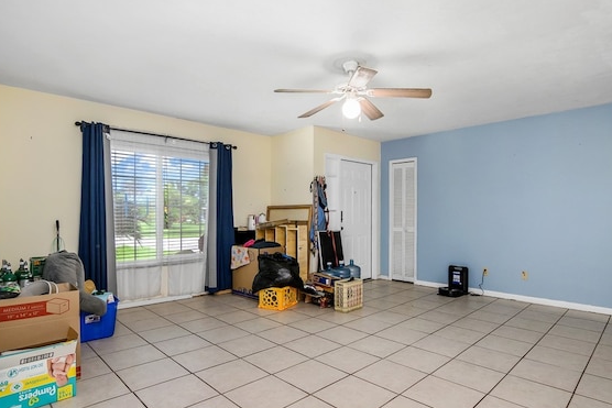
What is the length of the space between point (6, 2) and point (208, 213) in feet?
10.9

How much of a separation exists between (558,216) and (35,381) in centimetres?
570

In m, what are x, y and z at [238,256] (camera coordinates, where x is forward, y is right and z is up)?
(5.30, -1.04, -0.82)

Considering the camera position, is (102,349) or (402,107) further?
(402,107)

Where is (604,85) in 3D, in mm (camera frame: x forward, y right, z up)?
(3524, 3211, 1276)

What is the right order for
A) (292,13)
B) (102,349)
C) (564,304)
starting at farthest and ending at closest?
(564,304), (102,349), (292,13)

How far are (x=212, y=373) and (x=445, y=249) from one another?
4.26 metres

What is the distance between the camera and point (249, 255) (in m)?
5.13

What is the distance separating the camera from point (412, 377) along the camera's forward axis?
255 centimetres

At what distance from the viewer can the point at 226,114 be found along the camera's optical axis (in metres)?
4.88

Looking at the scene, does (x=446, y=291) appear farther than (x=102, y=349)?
Yes

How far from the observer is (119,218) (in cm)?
453

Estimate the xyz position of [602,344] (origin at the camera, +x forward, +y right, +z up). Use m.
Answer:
(3.13, 2.88, -1.37)

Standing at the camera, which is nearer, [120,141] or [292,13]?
[292,13]

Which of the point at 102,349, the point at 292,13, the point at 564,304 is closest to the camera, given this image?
the point at 292,13

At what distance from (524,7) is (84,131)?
4.64m

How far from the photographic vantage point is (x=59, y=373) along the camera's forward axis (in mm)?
2338

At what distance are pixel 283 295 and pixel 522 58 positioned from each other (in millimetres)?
3685

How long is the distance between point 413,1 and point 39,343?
356 centimetres

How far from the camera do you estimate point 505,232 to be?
16.2ft

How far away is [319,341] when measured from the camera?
3.32m

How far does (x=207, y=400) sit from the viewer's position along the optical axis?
7.54ft

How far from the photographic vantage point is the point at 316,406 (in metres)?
2.20
